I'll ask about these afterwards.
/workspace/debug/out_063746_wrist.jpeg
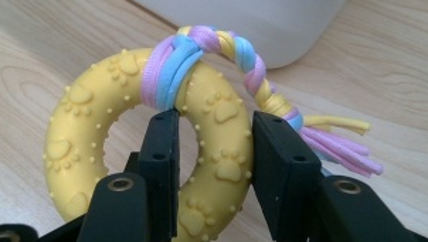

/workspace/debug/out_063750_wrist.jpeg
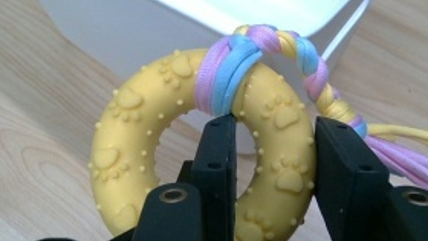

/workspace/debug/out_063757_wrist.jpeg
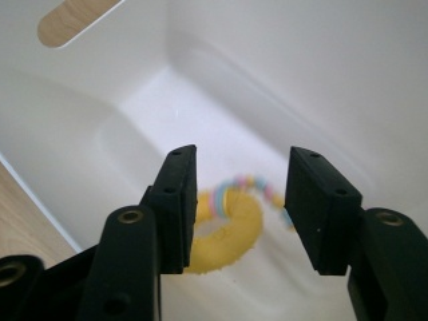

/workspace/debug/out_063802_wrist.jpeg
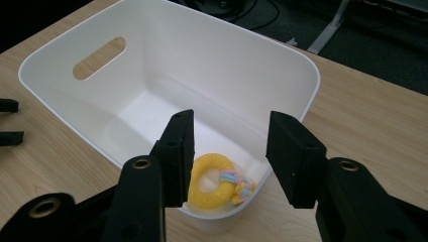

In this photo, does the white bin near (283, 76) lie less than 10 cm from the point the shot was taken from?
no
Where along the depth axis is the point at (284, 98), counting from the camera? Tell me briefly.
26 cm from the camera.
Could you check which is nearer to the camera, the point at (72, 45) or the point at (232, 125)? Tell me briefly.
The point at (72, 45) is the nearer one.
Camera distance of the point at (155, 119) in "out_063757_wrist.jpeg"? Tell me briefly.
Its depth is about 28 cm.
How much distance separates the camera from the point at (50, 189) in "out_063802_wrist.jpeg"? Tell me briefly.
The camera is 30 cm from the point at (50, 189) in "out_063802_wrist.jpeg".
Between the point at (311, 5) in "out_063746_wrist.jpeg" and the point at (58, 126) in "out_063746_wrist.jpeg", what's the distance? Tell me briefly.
About 13 cm, straight-line.
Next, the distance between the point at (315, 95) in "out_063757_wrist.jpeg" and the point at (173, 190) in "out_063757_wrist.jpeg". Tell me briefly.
I get 20 cm.
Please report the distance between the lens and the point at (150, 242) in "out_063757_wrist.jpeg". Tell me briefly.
Close to 6 cm.
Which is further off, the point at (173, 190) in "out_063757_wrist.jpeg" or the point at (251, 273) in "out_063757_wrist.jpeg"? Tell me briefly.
The point at (251, 273) in "out_063757_wrist.jpeg" is further away.
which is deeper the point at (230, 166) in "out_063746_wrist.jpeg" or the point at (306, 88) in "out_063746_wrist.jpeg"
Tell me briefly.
The point at (306, 88) in "out_063746_wrist.jpeg" is farther.
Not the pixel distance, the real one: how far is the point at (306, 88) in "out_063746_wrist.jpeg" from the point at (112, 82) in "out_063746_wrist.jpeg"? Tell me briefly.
Best guess: 15 cm.
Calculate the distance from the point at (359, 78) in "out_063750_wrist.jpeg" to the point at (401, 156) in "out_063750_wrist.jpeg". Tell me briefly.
~20 cm
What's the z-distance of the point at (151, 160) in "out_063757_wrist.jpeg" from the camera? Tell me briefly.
Depth: 27 cm.
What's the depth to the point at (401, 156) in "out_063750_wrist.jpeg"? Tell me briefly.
13 cm.
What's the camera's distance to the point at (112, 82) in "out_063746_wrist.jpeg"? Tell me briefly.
10 cm or so.
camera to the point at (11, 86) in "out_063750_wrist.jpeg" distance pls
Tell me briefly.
Looks like 32 cm.
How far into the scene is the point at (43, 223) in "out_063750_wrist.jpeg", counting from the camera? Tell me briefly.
26 cm.
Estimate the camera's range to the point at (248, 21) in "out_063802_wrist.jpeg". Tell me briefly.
Depth: 153 cm.
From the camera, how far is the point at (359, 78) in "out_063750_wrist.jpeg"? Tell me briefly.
Estimated at 31 cm.
